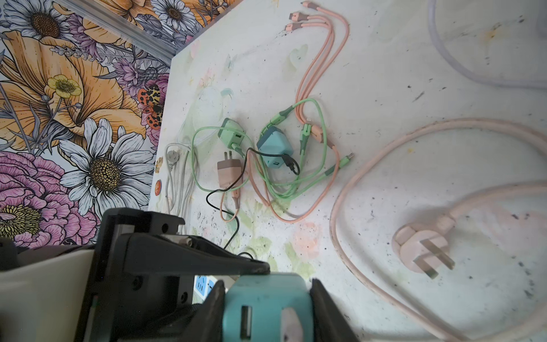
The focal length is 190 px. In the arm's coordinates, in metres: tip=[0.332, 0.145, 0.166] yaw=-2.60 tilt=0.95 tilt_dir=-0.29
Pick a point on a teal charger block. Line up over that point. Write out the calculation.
Teal charger block: pixel (259, 296)
Going straight down, the gripper lands at: (364, 251)
Offset right in the picture: about 0.011 m, after correcting for the viewing angle (in raw pixels, the point is left of the landing spot)
Offset up in the picture: about 0.004 m
Picture right, in the arm's axes = (cos(yaw), sin(yaw)) = (cos(-2.60), sin(-2.60)) = (-0.857, -0.516)
Picture up, in the arm's axes = (-sin(yaw), cos(yaw)) = (0.516, -0.857)
Move = offset right * picture right + offset up * picture up = 0.011 * (-0.857, -0.516) + 0.004 * (0.516, -0.857) = (-0.007, -0.009) m
Target = tip + move = (0.332, 0.145) + (-0.007, -0.009) = (0.325, 0.136) m
Distance to move = sqrt((-0.007)^2 + (-0.009)^2) = 0.011 m
Lined up already (within 0.02 m)? 0.011 < 0.02, so yes
